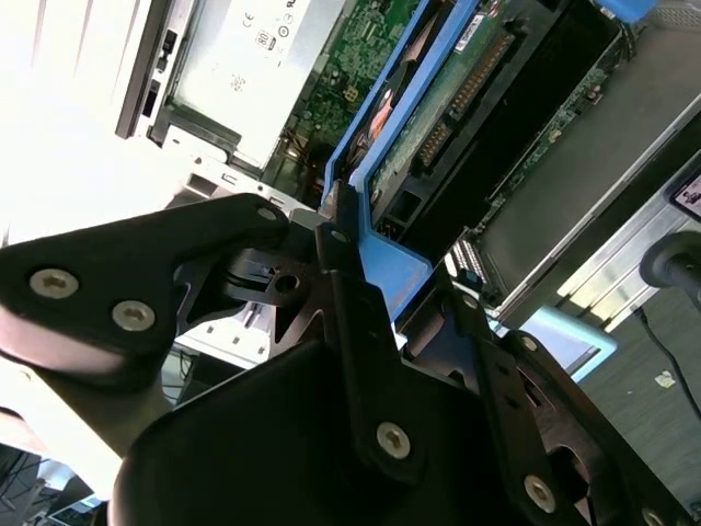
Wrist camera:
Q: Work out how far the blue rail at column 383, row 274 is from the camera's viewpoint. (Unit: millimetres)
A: about 139 mm
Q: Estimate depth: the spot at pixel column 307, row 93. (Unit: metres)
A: about 0.435 m
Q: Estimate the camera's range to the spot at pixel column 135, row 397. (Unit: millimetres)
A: about 70 mm
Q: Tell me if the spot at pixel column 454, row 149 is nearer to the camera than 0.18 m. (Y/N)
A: Y
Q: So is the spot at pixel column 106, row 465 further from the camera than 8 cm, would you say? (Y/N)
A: N
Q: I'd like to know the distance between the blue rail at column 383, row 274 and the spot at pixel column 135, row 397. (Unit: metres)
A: about 0.085 m
